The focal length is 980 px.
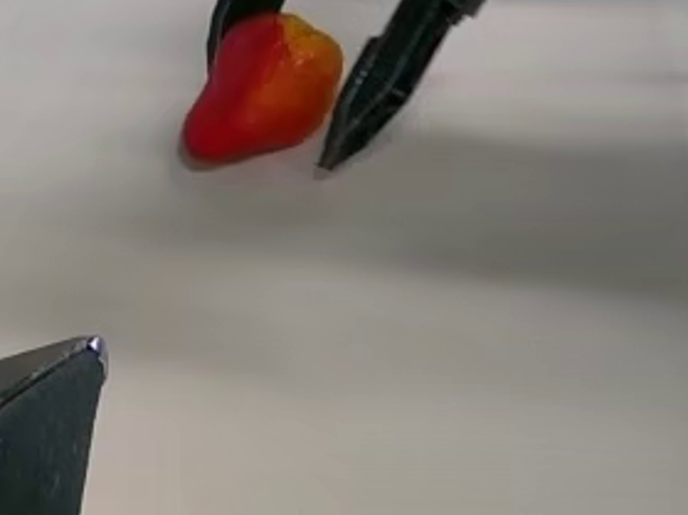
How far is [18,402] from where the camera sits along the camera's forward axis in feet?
0.259

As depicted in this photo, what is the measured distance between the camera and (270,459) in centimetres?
28.5

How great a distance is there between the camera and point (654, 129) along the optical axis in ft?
1.259

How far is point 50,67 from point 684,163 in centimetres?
28.0

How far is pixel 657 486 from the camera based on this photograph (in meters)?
0.268

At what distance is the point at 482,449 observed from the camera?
282 millimetres

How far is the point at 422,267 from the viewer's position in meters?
0.337

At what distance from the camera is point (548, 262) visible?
33.5 cm

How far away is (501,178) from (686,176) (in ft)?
0.225

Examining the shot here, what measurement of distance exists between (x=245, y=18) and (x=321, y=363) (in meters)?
0.150

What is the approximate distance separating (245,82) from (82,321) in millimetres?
108

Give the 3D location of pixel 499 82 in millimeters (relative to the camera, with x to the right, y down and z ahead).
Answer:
(64, -73, 411)

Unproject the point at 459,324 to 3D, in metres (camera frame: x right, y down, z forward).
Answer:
(0.037, 0.022, 0.318)

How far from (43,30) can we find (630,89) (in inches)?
10.84

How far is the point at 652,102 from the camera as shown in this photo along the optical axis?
0.397m

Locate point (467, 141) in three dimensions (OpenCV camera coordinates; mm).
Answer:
(47, -45, 384)

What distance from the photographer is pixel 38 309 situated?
338 millimetres

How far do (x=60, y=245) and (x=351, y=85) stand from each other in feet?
0.402
